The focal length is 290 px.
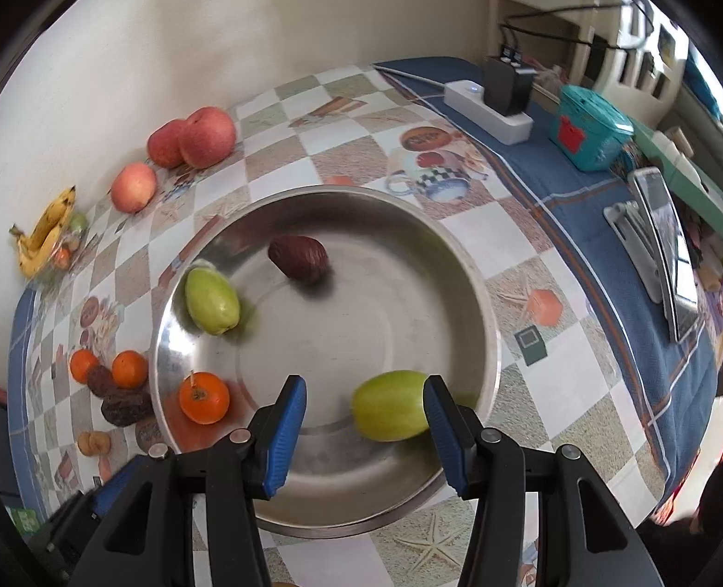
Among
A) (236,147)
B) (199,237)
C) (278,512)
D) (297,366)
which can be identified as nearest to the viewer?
(278,512)

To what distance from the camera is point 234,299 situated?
18.6cm

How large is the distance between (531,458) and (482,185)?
0.735 feet

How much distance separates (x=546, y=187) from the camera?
0.208 metres

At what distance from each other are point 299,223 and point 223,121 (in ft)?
0.627

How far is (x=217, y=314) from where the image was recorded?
0.174m

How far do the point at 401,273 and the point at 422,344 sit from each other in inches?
2.03

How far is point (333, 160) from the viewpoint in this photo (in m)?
0.247

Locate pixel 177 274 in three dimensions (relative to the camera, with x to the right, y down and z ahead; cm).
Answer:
(-14.3, -1.7, 18.7)

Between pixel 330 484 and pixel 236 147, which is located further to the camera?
pixel 236 147

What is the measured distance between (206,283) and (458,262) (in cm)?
16.6

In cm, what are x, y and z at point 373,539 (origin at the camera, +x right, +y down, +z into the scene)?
(0.7, 15.0, 12.6)

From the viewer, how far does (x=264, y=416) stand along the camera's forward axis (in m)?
0.083

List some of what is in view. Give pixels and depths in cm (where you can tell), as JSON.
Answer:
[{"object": "steel bowl", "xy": [480, 288], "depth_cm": 15.3}, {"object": "propped screen", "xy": [660, 232]}, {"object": "dark brown fruit", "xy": [299, 260], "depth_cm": 18.9}, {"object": "green fruit", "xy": [211, 299], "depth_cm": 17.2}, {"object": "teal box", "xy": [591, 131]}, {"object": "white power strip", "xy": [489, 112], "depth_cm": 24.4}]

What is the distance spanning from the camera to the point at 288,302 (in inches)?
7.92

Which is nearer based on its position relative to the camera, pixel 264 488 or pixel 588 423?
pixel 264 488

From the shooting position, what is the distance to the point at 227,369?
18.5cm

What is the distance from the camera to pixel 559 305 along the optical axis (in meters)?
0.172
